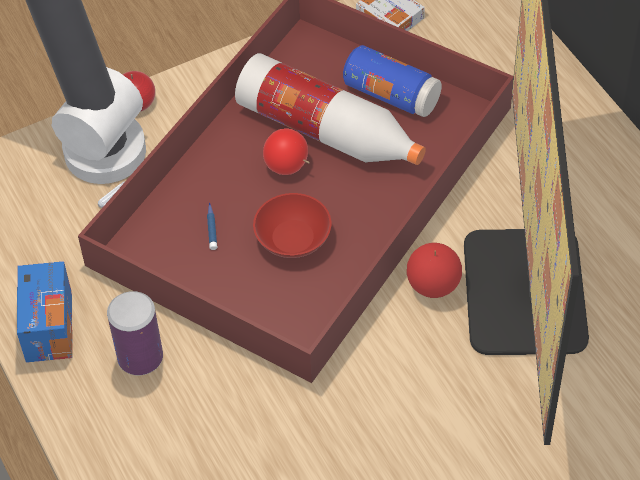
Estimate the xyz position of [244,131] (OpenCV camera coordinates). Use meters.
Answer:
(-0.120, -0.172, 2.605)

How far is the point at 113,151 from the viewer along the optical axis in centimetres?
253.6

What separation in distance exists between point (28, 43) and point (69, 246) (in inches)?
57.57

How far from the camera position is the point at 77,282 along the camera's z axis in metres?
2.441

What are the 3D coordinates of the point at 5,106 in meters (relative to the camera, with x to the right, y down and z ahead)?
(-0.711, -0.302, 3.718)

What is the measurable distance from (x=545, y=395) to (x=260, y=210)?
22.33 inches

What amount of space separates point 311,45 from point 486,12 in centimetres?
30.1

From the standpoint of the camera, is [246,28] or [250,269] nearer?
[250,269]

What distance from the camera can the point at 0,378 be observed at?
3.283 metres

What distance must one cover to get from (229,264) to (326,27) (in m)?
0.499

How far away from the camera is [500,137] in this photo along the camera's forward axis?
8.493ft

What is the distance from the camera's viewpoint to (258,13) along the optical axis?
3.873 m

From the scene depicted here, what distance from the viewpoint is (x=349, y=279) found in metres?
2.428

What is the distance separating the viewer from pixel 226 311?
7.586 ft

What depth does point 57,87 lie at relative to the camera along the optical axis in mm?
3748

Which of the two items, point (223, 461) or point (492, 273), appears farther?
point (492, 273)

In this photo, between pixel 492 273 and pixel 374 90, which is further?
pixel 374 90

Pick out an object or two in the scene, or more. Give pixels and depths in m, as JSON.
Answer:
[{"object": "jar", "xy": [391, 81], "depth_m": 2.579}, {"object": "marker", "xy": [211, 228], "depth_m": 2.477}]
